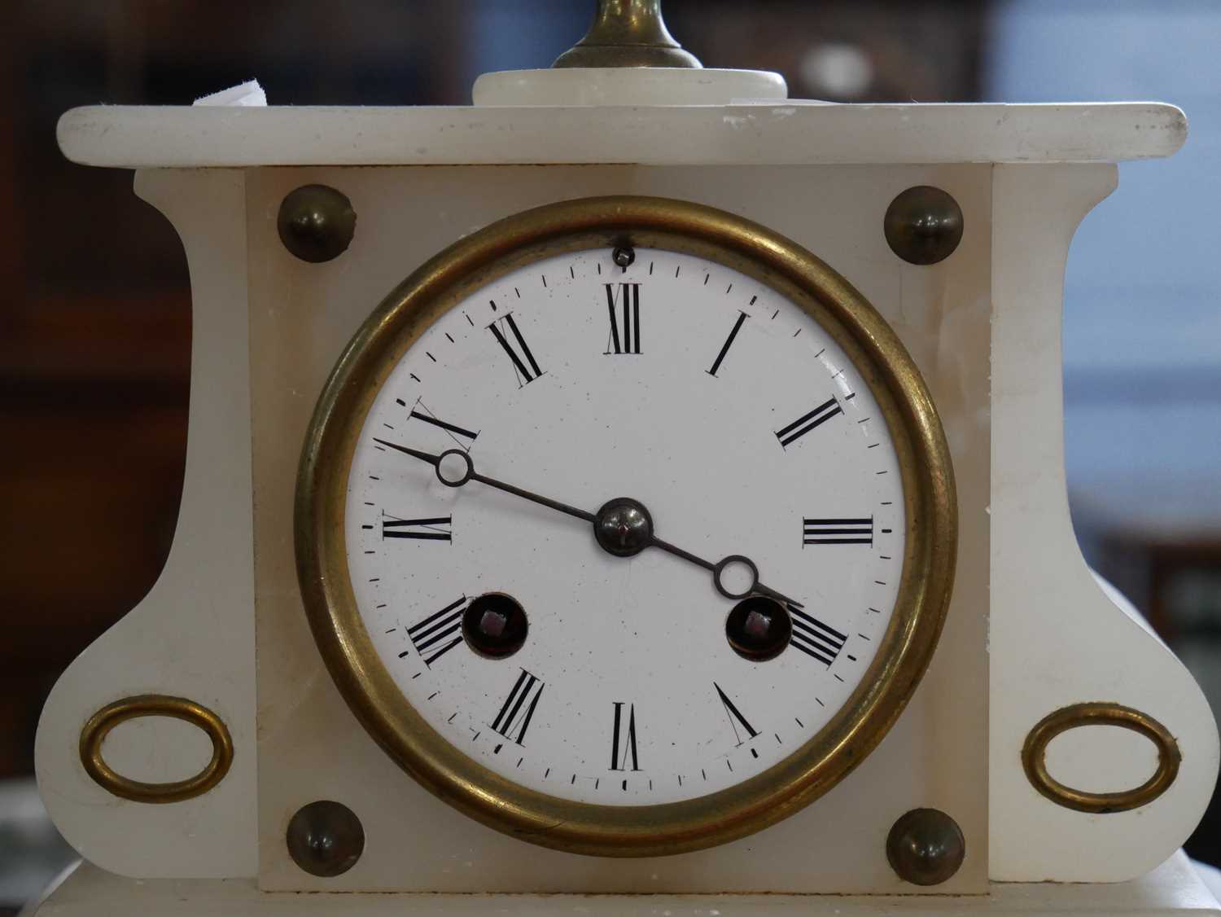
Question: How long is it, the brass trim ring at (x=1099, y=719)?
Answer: 26 mm

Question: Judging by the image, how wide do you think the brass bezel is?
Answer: 106 mm

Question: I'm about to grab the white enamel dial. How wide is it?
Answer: 90 mm

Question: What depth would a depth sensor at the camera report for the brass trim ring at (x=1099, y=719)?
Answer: 359 mm

